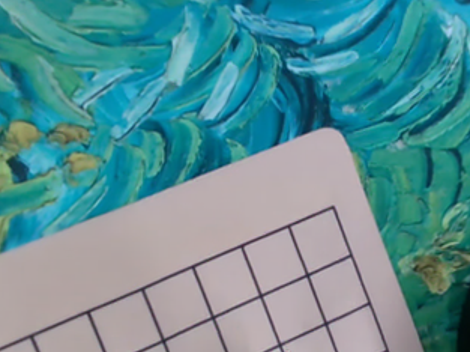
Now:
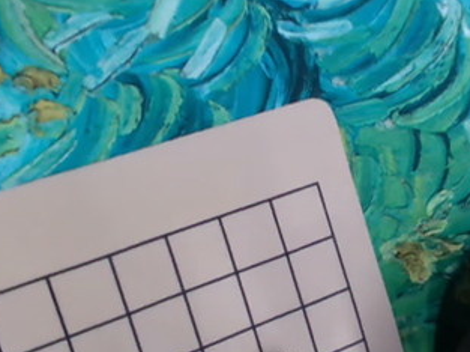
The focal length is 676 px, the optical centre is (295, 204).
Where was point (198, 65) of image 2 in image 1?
[214, 107]
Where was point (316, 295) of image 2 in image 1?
[338, 312]
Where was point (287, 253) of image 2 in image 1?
[308, 274]
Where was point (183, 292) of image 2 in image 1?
[213, 317]
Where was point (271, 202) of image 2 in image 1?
[289, 228]
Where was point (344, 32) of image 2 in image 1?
[351, 62]
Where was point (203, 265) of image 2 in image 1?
[229, 291]
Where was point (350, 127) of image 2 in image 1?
[362, 151]
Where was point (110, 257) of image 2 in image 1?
[143, 290]
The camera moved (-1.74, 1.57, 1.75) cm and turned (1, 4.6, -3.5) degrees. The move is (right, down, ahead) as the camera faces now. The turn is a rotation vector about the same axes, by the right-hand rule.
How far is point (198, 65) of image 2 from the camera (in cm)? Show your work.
In image 1: (214, 107)
Lens distortion: small
Without the rotation = (214, 107) rotated by (-1, -4.6, 3.5) degrees = (164, 111)
Shift in y = 111 - 65 = 46 px
Pixels from centre = 111 - 204 = -93 px
Depth = (focal length * move down - pixels from centre * move ahead) / shift = (676 * 1.57 - (-93) * 1.75) / 46 = (1061.32 - (-162.75)) / 46 = 1224.07 / 46 = 26.6 cm
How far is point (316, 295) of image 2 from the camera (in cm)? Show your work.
In image 1: (338, 312)
Lens distortion: small
Without the rotation = (338, 312) rotated by (-1, -4.6, 3.5) degrees = (277, 325)
Shift in x = 277 - 316 = -39 px
Pixels from centre = 277 - 295 = -18 px
Depth = (focal length * move right - pixels from centre * move ahead) / shift = (676 * (-1.74) - (-18) * 1.75) / (-39) = (-1176.24 - (-31.5)) / (-39) = -1144.74 / (-39) = 29.4 cm
